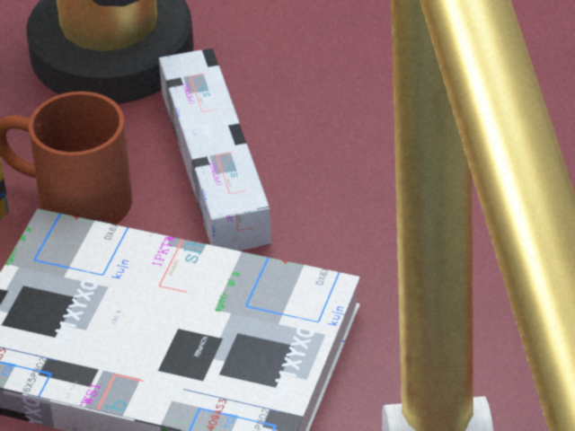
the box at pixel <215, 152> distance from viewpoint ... 1.52 m
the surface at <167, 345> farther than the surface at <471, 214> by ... 0.25 m
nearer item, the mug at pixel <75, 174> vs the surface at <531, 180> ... The surface at <531, 180>
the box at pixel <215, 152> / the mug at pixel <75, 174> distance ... 0.11 m
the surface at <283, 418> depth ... 1.35 m
